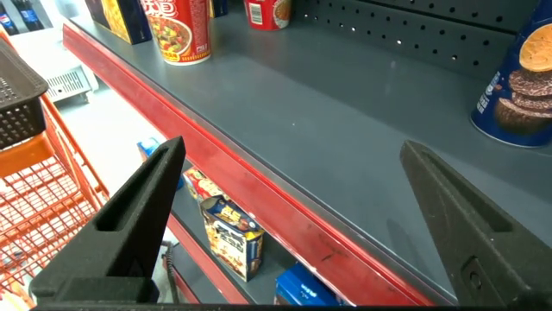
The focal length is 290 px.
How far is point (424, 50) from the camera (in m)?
0.397
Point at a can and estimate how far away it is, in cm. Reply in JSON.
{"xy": [177, 16], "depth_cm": 33.9}
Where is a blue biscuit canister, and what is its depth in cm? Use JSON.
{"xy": [512, 112], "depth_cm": 26.8}
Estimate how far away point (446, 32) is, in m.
0.371
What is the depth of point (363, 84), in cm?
35.3
